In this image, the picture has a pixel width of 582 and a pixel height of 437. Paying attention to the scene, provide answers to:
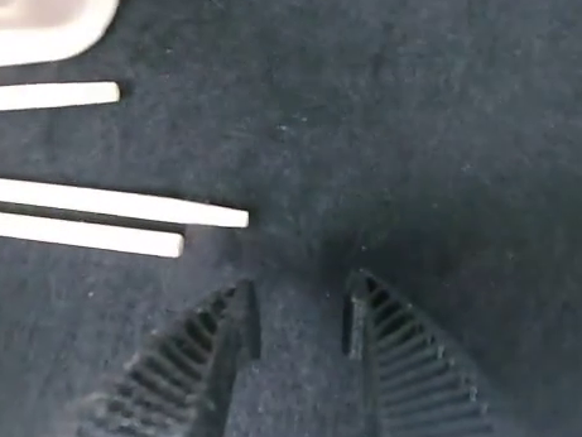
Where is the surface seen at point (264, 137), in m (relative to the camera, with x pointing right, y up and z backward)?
(-0.007, 0.020, -0.142)

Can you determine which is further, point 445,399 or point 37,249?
point 37,249

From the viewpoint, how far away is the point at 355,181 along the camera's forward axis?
139 millimetres

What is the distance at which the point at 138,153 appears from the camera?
14.6cm

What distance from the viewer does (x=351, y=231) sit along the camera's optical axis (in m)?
0.140

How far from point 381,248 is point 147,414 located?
0.070m

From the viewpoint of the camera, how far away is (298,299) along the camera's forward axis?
143 millimetres

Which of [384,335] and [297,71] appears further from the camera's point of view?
[297,71]

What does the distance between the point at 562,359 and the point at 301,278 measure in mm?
64

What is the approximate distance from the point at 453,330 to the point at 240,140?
7.0cm

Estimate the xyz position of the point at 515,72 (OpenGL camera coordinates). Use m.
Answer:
(0.052, 0.034, -0.133)

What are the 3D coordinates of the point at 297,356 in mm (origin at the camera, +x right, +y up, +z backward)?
(2, -35, -144)

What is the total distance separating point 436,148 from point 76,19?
0.094m

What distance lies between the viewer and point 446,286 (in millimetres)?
138

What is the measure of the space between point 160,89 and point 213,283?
5.1 cm

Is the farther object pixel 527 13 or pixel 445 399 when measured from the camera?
pixel 527 13

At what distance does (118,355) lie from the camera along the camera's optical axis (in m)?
0.151

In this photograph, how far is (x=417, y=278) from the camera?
13.9 centimetres

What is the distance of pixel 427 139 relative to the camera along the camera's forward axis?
136 millimetres

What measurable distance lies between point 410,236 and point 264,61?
0.056m

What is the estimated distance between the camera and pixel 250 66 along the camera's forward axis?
0.141 metres
